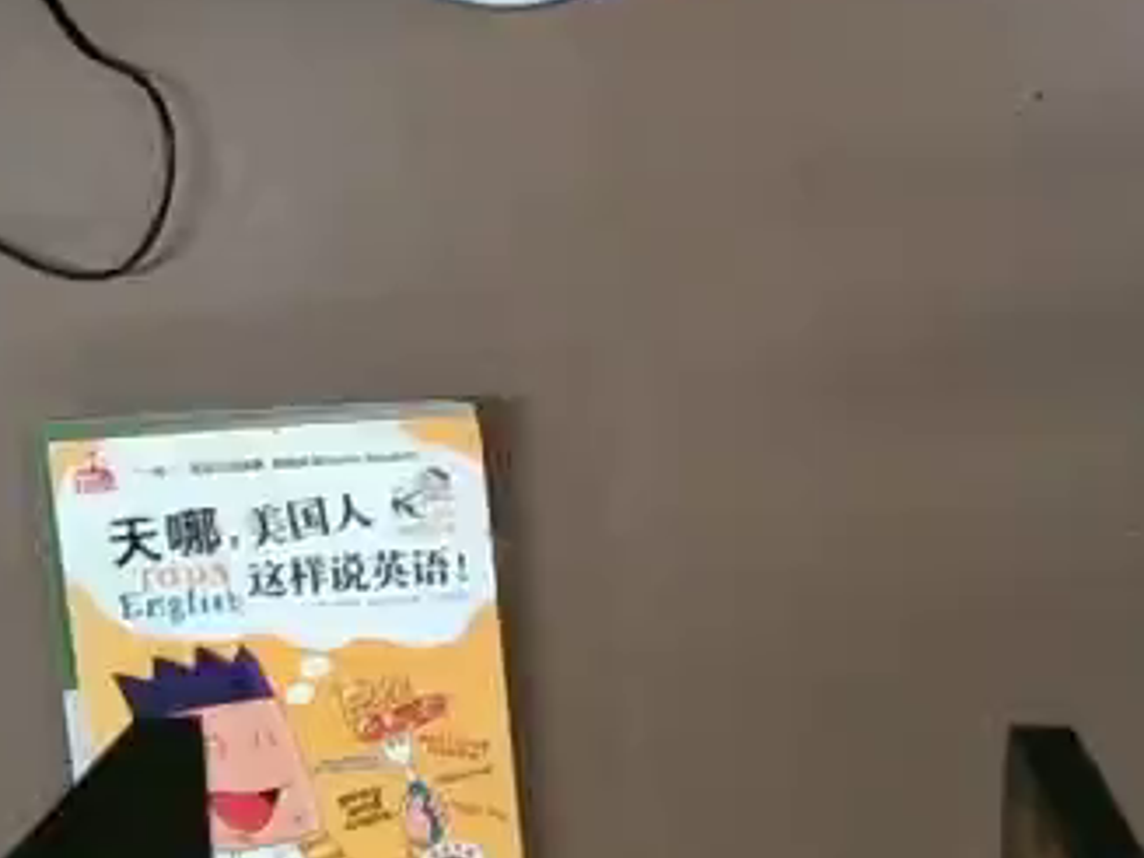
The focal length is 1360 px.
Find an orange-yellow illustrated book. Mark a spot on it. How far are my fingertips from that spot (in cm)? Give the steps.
Where the fingertips would meet: pixel (613, 744), depth ≈ 15.6 cm
Orange-yellow illustrated book: pixel (271, 572), depth ≈ 54.5 cm
Forward = object depth − fingertip depth = 54.5 − 15.6 = 38.9 cm
Right of the fingertips ≈ -15.8 cm
Down from the fingertips ≈ 5.8 cm
Distance = √(forward² + right² + down²) = √(38.9² + (-15.8)² + 5.8²) = 42.4 cm
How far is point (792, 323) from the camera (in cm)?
57.0
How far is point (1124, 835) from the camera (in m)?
0.115
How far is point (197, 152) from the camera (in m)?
0.554
